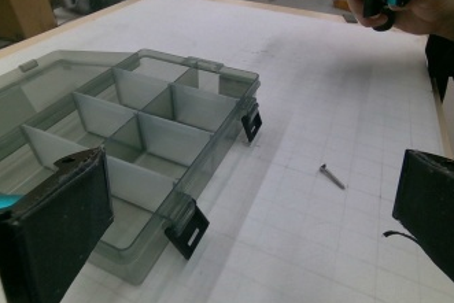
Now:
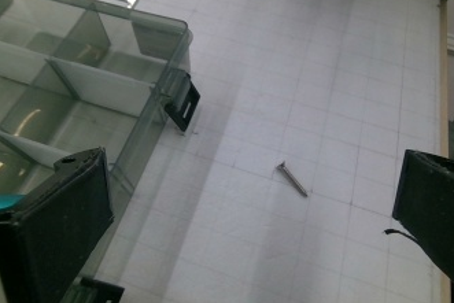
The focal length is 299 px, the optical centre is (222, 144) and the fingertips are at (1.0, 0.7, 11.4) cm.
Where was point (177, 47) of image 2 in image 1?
[250, 87]
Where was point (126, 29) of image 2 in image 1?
[214, 80]
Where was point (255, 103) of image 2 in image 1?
[301, 133]
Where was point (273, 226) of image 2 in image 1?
[319, 204]
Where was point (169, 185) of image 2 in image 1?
[239, 173]
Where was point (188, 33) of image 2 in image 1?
[257, 82]
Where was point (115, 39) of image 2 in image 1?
[204, 88]
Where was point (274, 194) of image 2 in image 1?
[318, 185]
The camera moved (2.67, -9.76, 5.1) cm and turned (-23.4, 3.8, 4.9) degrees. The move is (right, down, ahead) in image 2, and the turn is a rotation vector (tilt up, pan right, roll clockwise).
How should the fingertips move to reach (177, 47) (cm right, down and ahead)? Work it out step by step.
Match in image 1: (250, 87)
Lens distortion: small
Corrected for the turn = (250, 87) rotated by (23.4, -3.8, -4.9) degrees = (221, -60)
Parallax in y = -60 - 47 = -107 px
Pixels from centre = -60 - 144 = -204 px
Depth = (focal length * move down - pixels from centre * move ahead) / parallax = (299 * (-9.76) - (-204) * 5.1) / (-107) = (-2918.24 - (-1040.4)) / (-107) = -1877.84 / (-107) = 17.5 cm
Right of the camera = (x - centre x) * depth / focal length = (177 - 222) * 17.5 / 299 = -2.6 cm
Down from the camera = (y - centre y) * depth / focal length = (47 - 144) * 17.5 / 299 = -5.7 cm
Offset = (right, down, depth) - fingertips = (-2.6, -5.7, 17.5) - (1.0, 0.7, 11.4) = (-3.6, -6.4, 6.1) cm
Between the fingers? no
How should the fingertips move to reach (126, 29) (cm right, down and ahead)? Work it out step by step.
Match in image 1: (214, 80)
Lens distortion: small
Corrected for the turn = (214, 80) rotated by (23.4, -3.8, -4.9) degrees = (178, -68)
Parallax in y = -68 - 29 = -97 px
Pixels from centre = -68 - 144 = -212 px
Depth = (focal length * move down - pixels from centre * move ahead) / parallax = (299 * (-9.76) - (-212) * 5.1) / (-97) = (-2918.24 - (-1081.2)) / (-97) = -1837.04 / (-97) = 18.9 cm
Right of the camera = (x - centre x) * depth / focal length = (126 - 222) * 18.9 / 299 = -6.1 cm
Down from the camera = (y - centre y) * depth / focal length = (29 - 144) * 18.9 / 299 = -7.3 cm
Offset = (right, down, depth) - fingertips = (-6.1, -7.3, 18.9) - (1.0, 0.7, 11.4) = (-7.1, -8.0, 7.5) cm
Between the fingers? no
